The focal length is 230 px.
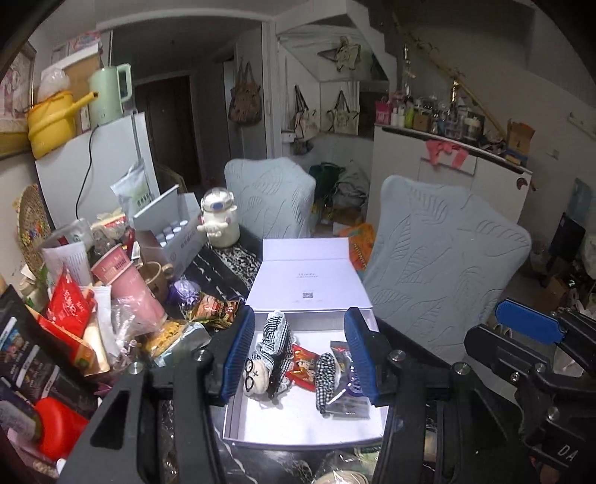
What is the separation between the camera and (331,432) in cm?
24.6

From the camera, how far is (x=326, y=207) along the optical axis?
7.016 feet

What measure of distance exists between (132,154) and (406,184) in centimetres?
94.9

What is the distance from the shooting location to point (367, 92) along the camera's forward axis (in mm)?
2013

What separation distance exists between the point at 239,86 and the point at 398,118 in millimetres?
1482

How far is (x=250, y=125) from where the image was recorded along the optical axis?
1982 mm

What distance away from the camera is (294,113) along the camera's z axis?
176.7cm

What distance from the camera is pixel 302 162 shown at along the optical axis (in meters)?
2.075

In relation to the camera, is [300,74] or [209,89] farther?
[209,89]

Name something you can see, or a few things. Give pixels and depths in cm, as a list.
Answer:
- checked dress [272,338]: 33.1 cm
- pink cup [130,287]: 33.1 cm
- white box [298,438]: 24.1 cm
- white figurine jar [220,220]: 57.0 cm
- red snack packet [302,367]: 30.7 cm
- purple-and-silver packet [348,398]: 26.1 cm

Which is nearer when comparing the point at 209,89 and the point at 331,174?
the point at 331,174

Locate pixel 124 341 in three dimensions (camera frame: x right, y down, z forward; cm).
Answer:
(-25.8, 13.5, 25.0)

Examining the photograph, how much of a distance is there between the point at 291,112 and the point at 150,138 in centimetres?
241.3

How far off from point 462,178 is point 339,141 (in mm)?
1323

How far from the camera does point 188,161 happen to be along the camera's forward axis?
10.573 ft

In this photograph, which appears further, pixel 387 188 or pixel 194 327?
pixel 387 188

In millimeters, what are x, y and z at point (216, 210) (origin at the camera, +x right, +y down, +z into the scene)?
(-206, -106, 559)

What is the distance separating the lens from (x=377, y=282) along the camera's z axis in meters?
0.630
